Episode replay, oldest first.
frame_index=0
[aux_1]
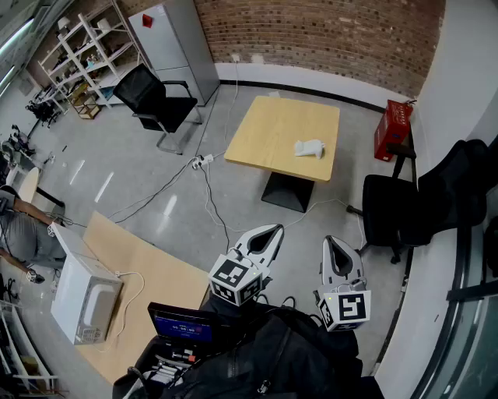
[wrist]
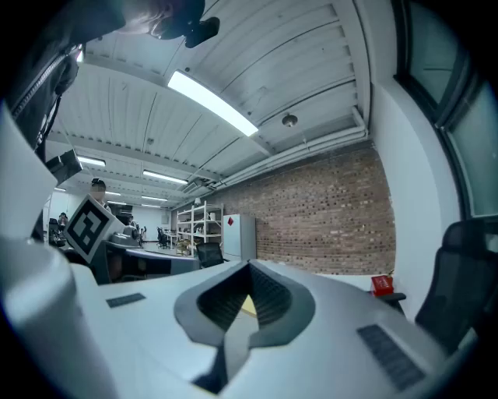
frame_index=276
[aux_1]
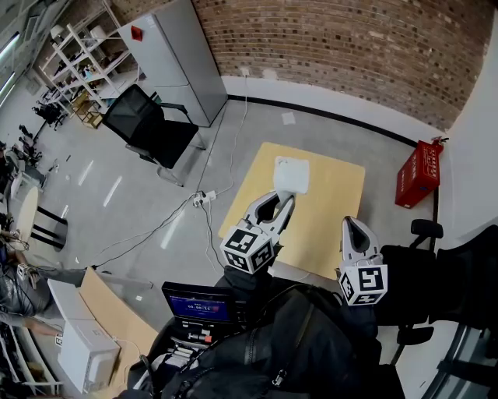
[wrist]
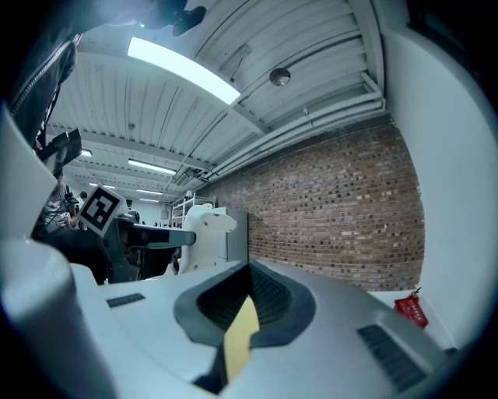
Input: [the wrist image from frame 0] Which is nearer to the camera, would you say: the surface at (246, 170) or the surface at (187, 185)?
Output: surface at (246, 170)
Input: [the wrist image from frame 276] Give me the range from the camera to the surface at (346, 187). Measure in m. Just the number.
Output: 1.19
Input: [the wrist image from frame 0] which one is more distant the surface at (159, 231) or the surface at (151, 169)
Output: surface at (159, 231)
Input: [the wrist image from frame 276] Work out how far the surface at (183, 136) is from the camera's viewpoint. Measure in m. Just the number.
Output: 1.90
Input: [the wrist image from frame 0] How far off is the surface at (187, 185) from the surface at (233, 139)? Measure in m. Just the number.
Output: 2.71
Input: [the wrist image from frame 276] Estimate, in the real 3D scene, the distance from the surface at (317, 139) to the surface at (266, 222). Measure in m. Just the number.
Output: 1.52
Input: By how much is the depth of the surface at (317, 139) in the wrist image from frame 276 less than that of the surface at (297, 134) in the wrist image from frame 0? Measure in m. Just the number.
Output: 0.44
